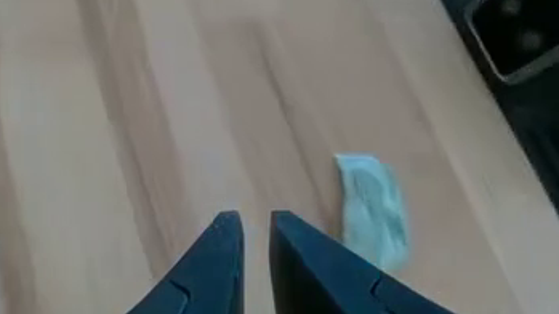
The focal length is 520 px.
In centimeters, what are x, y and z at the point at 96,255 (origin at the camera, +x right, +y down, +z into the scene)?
(-6.1, 3.3, 16.7)

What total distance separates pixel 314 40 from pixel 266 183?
0.248ft

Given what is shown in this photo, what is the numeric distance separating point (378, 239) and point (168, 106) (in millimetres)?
93

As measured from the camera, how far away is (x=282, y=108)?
217 millimetres

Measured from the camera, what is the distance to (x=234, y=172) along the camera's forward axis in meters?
0.198

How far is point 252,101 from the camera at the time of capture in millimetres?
213

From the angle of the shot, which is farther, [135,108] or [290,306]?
[135,108]

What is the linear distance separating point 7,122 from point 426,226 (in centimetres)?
16.7

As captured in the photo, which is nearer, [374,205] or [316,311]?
[316,311]

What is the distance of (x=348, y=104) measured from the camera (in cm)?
23.1

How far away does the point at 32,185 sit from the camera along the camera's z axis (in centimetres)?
16.7

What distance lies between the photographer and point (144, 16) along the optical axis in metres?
0.210

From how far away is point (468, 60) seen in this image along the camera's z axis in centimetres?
26.9

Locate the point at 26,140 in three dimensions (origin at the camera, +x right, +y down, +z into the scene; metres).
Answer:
(-0.089, -0.006, 0.172)

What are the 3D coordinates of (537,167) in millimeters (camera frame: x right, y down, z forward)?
(116, 4, 256)

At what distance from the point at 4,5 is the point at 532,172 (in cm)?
24.0

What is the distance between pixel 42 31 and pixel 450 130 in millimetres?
181

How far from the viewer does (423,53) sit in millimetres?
259

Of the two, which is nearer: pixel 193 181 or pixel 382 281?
pixel 382 281

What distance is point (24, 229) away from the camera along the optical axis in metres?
0.161

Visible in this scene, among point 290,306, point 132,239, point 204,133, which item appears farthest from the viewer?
point 204,133

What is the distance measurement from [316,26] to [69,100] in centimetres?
11.7

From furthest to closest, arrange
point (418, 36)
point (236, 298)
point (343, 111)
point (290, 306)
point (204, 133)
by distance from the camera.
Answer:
point (418, 36) → point (343, 111) → point (204, 133) → point (290, 306) → point (236, 298)
